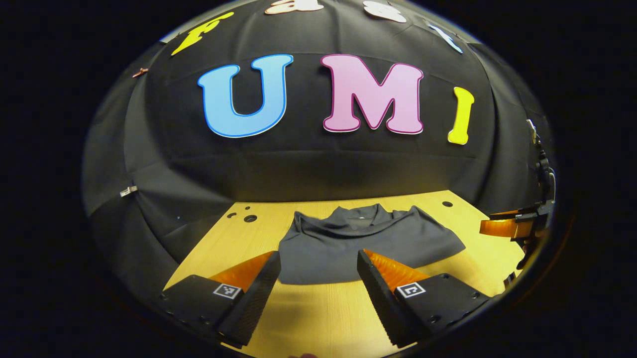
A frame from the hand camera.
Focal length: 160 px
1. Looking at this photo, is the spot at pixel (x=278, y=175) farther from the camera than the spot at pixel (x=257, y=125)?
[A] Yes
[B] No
A
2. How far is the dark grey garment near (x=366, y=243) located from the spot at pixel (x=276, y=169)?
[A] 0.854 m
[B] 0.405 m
B
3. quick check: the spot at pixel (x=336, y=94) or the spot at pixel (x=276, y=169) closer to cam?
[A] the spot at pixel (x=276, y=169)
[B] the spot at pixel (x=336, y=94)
B
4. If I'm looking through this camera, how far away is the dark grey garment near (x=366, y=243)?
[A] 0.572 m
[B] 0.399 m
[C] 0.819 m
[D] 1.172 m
B
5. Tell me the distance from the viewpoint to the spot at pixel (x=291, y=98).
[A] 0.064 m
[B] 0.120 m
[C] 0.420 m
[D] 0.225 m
C
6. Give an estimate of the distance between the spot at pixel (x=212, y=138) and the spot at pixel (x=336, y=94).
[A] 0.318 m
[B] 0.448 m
B
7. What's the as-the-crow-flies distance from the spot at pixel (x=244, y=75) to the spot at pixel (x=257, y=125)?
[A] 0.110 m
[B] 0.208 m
B
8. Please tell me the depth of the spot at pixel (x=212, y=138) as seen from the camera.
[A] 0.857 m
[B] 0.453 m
B
